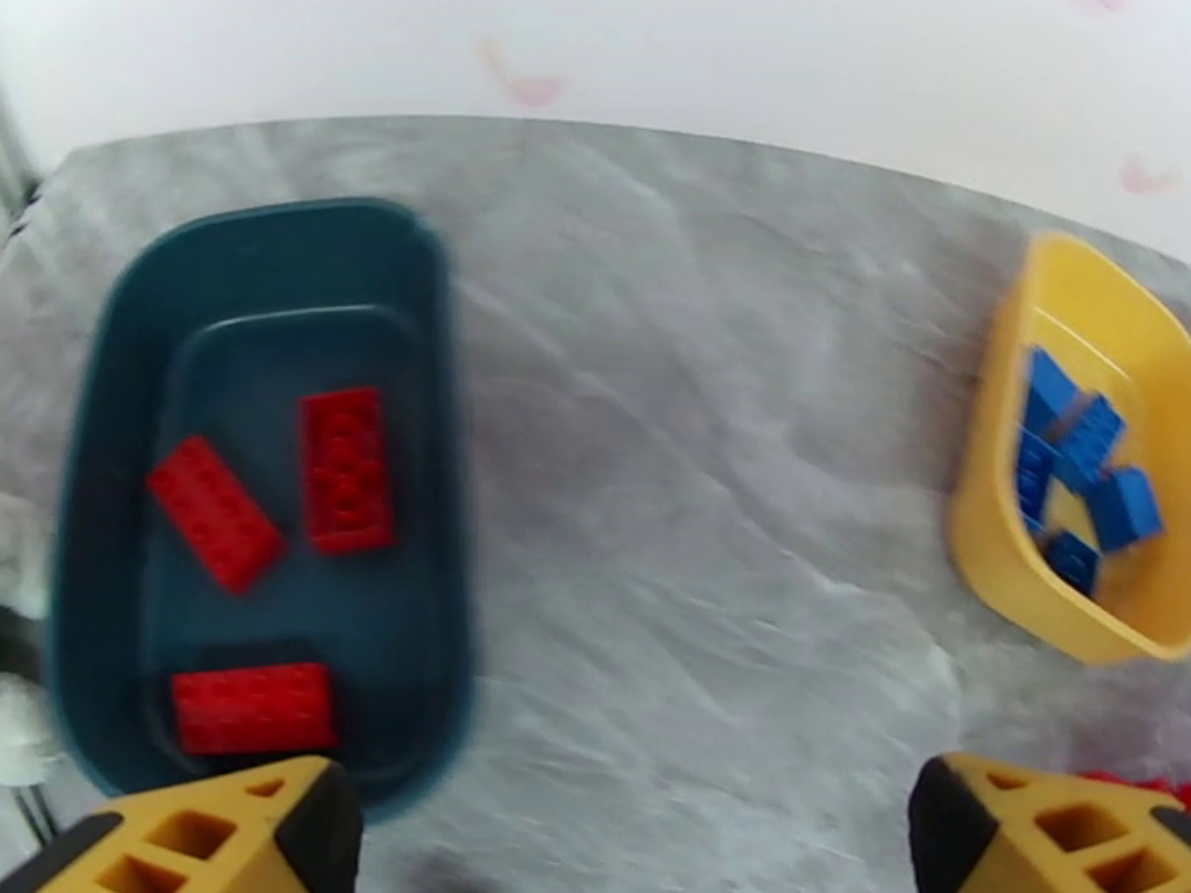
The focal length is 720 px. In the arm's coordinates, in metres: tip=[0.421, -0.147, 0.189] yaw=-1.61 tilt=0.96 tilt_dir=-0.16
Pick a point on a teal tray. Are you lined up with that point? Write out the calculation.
Teal tray: at (251, 312)
Where the gripper would land if it went straight down: (558, 791)
Error right in the image ≈ -0.164 m
Error up in the image ≈ 0.200 m
Image right, in the arm's axes = (cos(yaw), sin(yaw)) = (cos(-1.61), sin(-1.61)) = (-0.039, -0.999)
Image up, in the arm's axes = (-sin(yaw), cos(yaw)) = (0.999, -0.039)
Move = error right × image right + error up × image up = -0.164 × (-0.039, -0.999) + 0.200 × (0.999, -0.039) = (0.206, 0.156) m
Target = tip + move = (0.421, -0.147) + (0.206, 0.156) = (0.627, 0.009) m
Distance to move = √(0.206² + 0.156²) = 0.258 m
Lined up (within 0.02 m)? 0.258 ≥ 0.02, so no
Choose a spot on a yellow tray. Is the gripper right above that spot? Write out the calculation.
Yellow tray: at (1074, 304)
Where the gripper would land if it went straight down: (558, 791)
Error right in the image ≈ 0.314 m
Error up in the image ≈ 0.268 m
Image right, in the arm's axes = (cos(yaw), sin(yaw)) = (cos(-1.61), sin(-1.61)) = (-0.039, -0.999)
Image up, in the arm's axes = (-sin(yaw), cos(yaw)) = (0.999, -0.039)
Move = error right × image right + error up × image up = 0.314 × (-0.039, -0.999) + 0.268 × (0.999, -0.039) = (0.255, -0.324) m
Target = tip + move = (0.421, -0.147) + (0.255, -0.324) = (0.676, -0.471) m
Distance to move = √(0.255² + (-0.324)²) = 0.412 m
Lined up (within 0.02 m)? 0.412 ≥ 0.02, so no
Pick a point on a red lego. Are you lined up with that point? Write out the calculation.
Red lego: at (224, 526)
Where the gripper would land if it went straight down: (558, 791)
Error right in the image ≈ -0.143 m
Error up in the image ≈ 0.087 m
Image right, in the arm's axes = (cos(yaw), sin(yaw)) = (cos(-1.61), sin(-1.61)) = (-0.039, -0.999)
Image up, in the arm's axes = (-sin(yaw), cos(yaw)) = (0.999, -0.039)
Move = error right × image right + error up × image up = -0.143 × (-0.039, -0.999) + 0.087 × (0.999, -0.039) = (0.092, 0.139) m
Target = tip + move = (0.421, -0.147) + (0.092, 0.139) = (0.513, -0.008) m
Distance to move = √(0.092² + 0.139²) = 0.167 m
Lined up (within 0.02 m)? 0.167 ≥ 0.02, so no
